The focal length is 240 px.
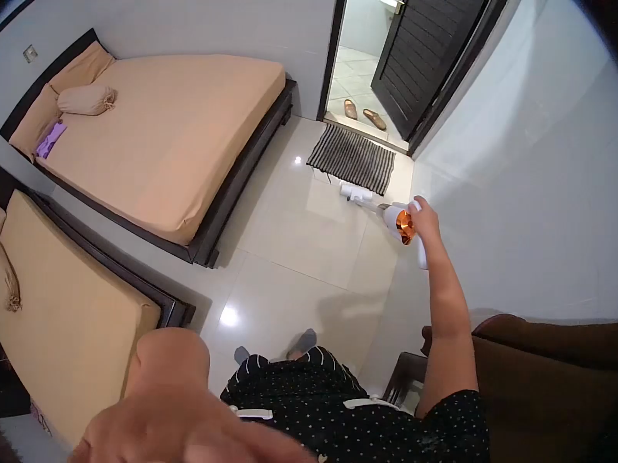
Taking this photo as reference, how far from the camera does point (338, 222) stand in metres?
1.395

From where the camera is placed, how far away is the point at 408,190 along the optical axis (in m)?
1.542

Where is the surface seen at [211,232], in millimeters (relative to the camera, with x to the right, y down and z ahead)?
(-465, 5, 1066)

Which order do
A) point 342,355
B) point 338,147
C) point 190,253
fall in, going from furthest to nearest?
point 338,147
point 342,355
point 190,253

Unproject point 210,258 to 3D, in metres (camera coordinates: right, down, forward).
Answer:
(-0.508, 0.141, 1.154)

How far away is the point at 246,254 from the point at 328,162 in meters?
0.781

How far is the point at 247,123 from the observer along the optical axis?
103.9 centimetres

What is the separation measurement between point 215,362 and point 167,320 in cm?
42.7

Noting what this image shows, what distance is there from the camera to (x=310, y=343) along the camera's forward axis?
3.783 feet

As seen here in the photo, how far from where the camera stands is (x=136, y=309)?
0.677 metres

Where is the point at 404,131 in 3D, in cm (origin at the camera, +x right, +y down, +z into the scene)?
(76.2, -78.5, 164.5)

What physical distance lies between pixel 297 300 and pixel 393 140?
1.347 meters

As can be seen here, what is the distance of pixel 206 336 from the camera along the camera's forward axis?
3.668ft

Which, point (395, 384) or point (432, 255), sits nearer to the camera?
point (432, 255)

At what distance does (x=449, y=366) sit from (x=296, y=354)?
39.21 inches

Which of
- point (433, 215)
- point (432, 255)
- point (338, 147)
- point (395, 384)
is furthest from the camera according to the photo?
point (338, 147)

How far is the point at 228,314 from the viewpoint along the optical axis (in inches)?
46.09

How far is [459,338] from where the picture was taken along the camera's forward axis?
0.969 ft

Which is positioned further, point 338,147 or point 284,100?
point 338,147

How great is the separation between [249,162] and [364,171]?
748mm

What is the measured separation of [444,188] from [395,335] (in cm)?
105.5

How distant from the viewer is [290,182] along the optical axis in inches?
55.94
